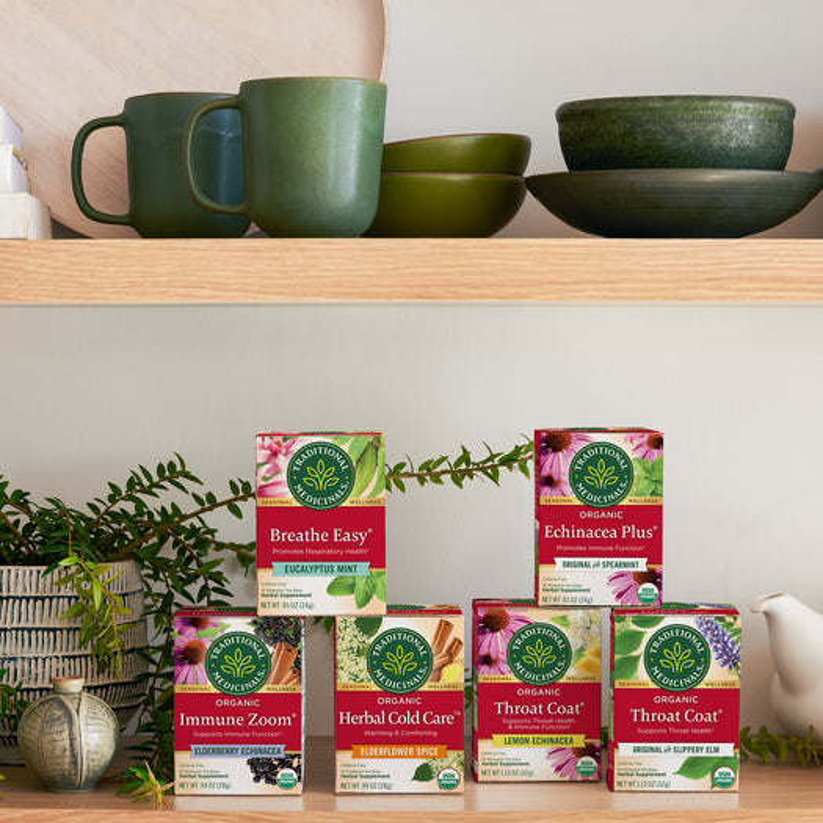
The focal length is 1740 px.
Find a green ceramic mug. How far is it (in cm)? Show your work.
Location: (303, 154)
Edges: (187, 168), (381, 145)
Apparent size = √((381 − 187)² + (168 − 145)²) = 195 px
True size ≈ 12.5 cm
Distance from the camera = focal length × true size ÷ apparent size = 1740 × 12.5 ÷ 195 = 111.5 cm
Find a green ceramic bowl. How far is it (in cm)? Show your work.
Location: (676, 132)
Edges: (560, 132), (792, 132)
Apparent size = 792 − 560 = 232 px
True size ≈ 15.2 cm
Distance from the camera = focal length × true size ÷ apparent size = 1740 × 15.2 ÷ 232 = 114.0 cm
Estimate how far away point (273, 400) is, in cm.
134.1
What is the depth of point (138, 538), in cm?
124.8
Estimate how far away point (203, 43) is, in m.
1.287
